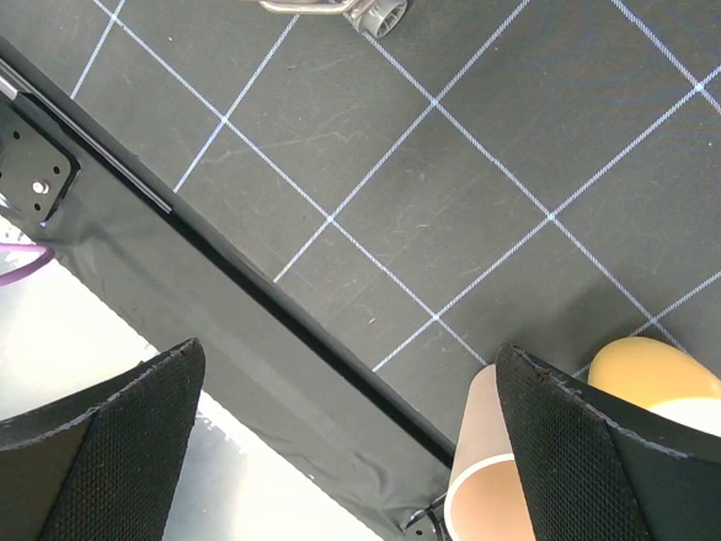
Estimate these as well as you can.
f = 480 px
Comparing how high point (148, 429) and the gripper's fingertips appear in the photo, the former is lower.
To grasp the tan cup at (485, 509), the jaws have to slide right.
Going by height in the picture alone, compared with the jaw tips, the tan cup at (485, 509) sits lower.
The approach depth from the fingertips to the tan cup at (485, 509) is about 0.7 centimeters.
